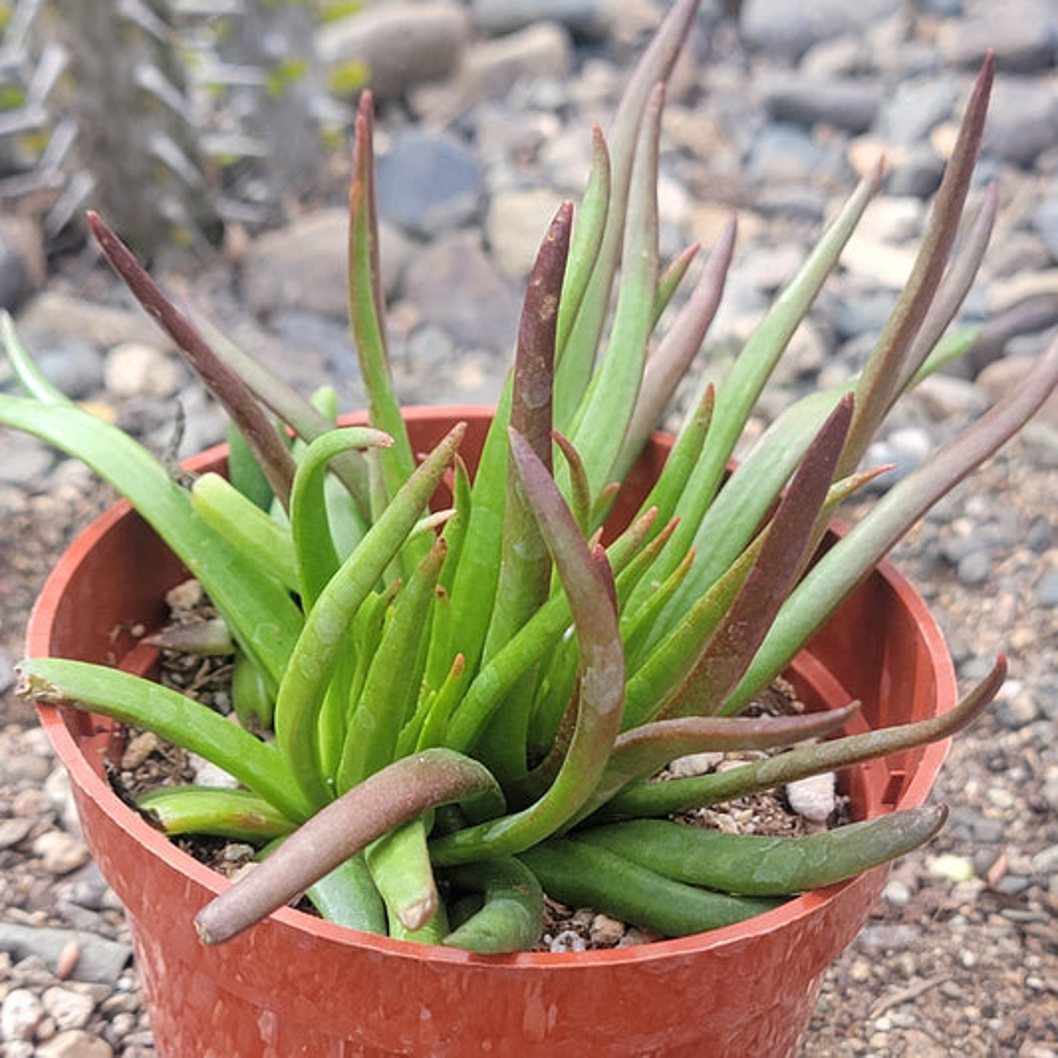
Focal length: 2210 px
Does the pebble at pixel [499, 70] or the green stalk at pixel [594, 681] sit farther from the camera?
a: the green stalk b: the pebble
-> b: the pebble
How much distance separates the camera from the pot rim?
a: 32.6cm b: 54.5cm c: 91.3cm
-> a: 32.6cm
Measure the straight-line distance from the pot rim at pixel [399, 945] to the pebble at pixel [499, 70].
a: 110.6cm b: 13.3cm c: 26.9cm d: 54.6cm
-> d: 54.6cm
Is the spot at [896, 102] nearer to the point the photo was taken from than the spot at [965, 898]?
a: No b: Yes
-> a: No
